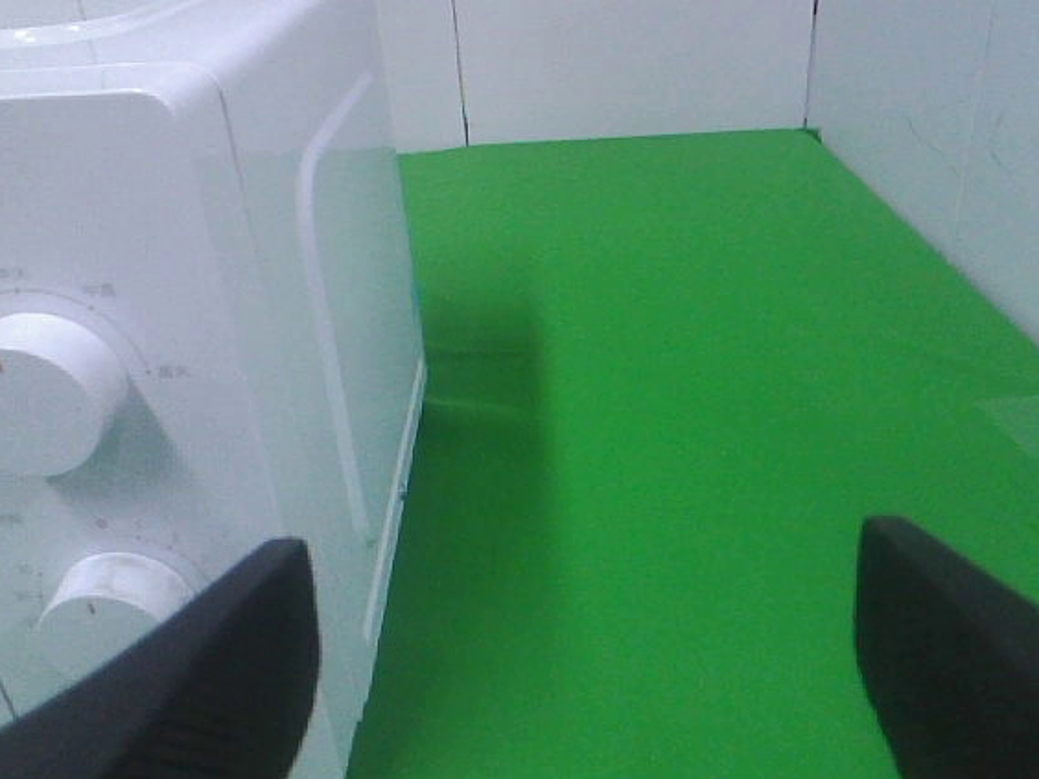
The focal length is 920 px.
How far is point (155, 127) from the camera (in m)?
0.20
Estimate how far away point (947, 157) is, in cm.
65.9
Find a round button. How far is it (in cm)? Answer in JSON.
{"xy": [113, 595], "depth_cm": 24.5}
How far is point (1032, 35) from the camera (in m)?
0.55
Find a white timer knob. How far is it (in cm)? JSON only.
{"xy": [54, 382], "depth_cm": 21.5}
